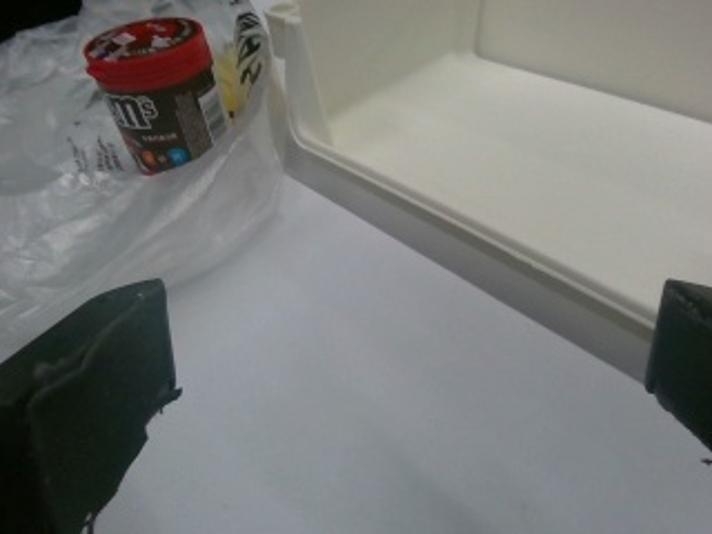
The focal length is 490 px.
Let me know whether the bin at x=608, y=167 is farther from the camera than 60 cm.
A) No B) Yes
A
Verify: the tub at x=156, y=94 has smaller depth from the camera than the point at x=210, y=463.
A) Yes B) No
B
Need the closer of the point at x=145, y=397 and the point at x=635, y=499 to the camera.
A) the point at x=145, y=397 B) the point at x=635, y=499
A
